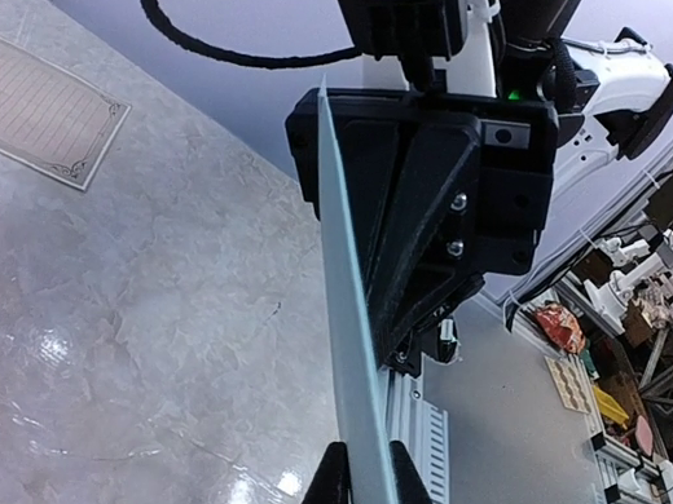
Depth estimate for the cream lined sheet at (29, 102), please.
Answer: 40 cm.
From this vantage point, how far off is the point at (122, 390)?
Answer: 30 cm.
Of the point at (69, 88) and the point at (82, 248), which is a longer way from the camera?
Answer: The point at (69, 88).
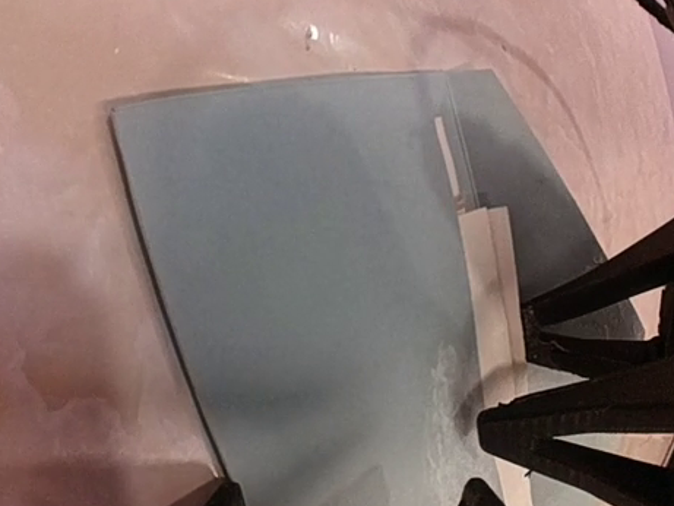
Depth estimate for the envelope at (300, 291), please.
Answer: 11 cm.
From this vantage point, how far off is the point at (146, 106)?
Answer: 9 cm.
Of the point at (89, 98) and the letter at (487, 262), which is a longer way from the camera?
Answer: The letter at (487, 262).
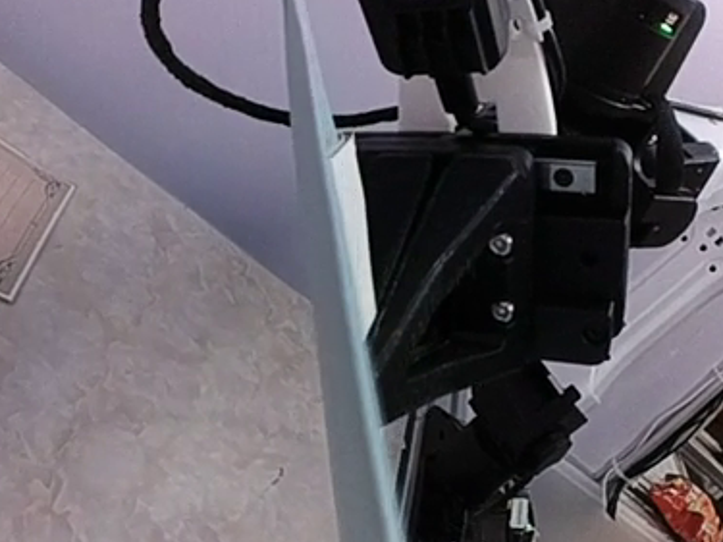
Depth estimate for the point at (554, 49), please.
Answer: 20 cm.
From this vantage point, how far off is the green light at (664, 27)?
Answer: 23 cm.
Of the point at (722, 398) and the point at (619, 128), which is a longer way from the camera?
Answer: The point at (722, 398).
